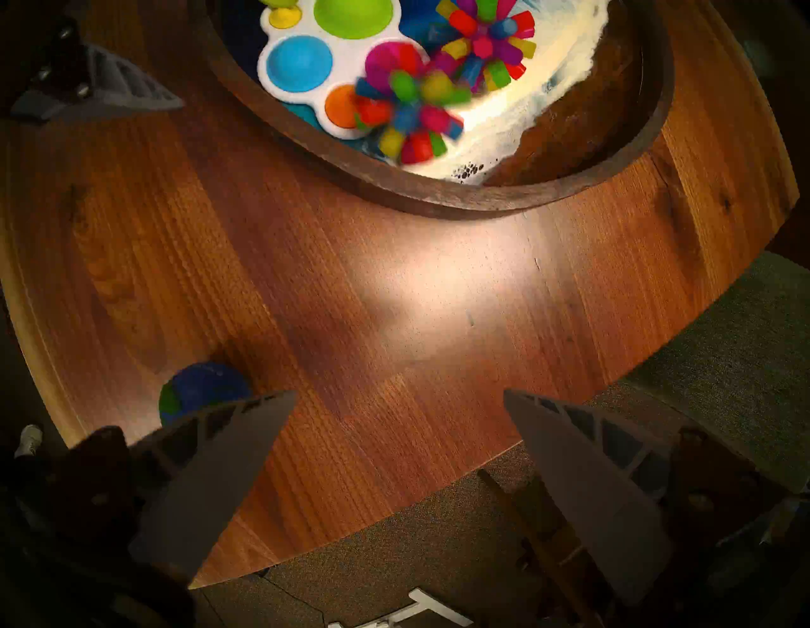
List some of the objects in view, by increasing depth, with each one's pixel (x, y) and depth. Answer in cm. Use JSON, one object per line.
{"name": "colorful spiky ball", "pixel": [492, 48], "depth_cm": 17.1}
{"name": "blue green globe ball", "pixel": [198, 386], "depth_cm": 18.7}
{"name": "white pop fidget toy", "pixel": [314, 54], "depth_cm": 19.3}
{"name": "round wooden tray", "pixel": [608, 119], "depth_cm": 23.8}

